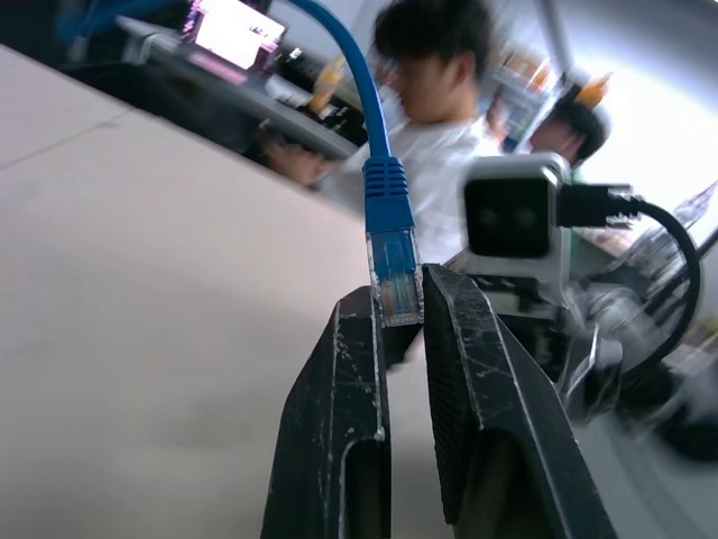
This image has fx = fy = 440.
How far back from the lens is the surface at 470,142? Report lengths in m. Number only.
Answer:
0.881
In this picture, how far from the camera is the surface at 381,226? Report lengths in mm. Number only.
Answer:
105
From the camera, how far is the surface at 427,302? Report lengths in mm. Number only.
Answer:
92
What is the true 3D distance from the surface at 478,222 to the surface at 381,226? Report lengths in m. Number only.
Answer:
0.096
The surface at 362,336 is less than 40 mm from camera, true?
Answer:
no
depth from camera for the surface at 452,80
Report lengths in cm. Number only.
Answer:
87.2
